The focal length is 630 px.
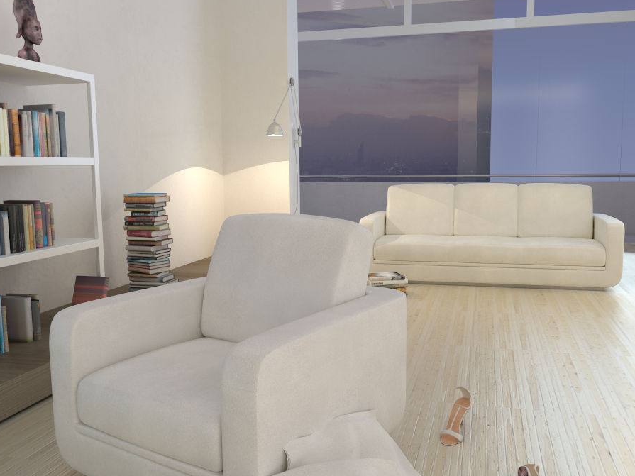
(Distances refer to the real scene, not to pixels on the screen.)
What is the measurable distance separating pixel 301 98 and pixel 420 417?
11.1m

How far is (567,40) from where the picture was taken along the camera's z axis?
7.84m

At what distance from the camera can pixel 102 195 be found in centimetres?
444

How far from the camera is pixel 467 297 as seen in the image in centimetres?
492

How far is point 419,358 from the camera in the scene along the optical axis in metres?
3.39

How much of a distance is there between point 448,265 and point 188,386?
3.84 metres

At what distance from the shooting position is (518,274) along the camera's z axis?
5249 mm

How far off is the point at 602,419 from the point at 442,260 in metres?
2.90

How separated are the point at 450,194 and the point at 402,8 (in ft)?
31.7

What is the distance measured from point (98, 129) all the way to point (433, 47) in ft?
37.2

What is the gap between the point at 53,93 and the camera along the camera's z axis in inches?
154

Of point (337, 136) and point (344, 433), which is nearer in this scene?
point (344, 433)

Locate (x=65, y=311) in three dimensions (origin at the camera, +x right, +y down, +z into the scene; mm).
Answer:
(-839, 246, 2100)

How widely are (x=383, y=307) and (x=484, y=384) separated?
1133mm

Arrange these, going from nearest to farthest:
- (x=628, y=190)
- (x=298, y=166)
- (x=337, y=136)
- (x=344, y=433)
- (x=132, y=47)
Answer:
(x=344, y=433) < (x=132, y=47) < (x=298, y=166) < (x=628, y=190) < (x=337, y=136)

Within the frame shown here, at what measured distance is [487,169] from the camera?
325 inches

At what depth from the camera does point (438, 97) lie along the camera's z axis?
14478 millimetres

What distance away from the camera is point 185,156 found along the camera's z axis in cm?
564

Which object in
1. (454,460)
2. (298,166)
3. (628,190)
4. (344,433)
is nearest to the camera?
(344,433)

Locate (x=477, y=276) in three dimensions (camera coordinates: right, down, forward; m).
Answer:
(1.36, 0.33, 5.34)

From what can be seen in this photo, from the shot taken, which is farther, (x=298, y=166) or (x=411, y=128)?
(x=411, y=128)

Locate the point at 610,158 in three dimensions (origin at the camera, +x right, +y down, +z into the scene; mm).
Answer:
(3669, -995, 7863)

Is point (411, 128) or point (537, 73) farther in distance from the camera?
point (411, 128)
